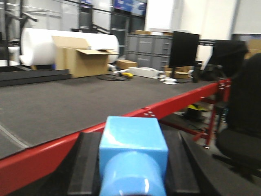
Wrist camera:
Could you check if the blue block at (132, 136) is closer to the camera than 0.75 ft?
Yes
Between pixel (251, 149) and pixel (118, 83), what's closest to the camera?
Pixel (251, 149)
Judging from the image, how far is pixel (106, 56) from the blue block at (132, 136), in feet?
Around 6.2 ft
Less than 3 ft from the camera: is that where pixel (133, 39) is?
No
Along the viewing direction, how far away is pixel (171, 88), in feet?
Around 5.2 ft
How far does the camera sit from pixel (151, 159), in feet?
Around 0.3 ft
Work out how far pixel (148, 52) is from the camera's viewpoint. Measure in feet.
Around 7.7 ft
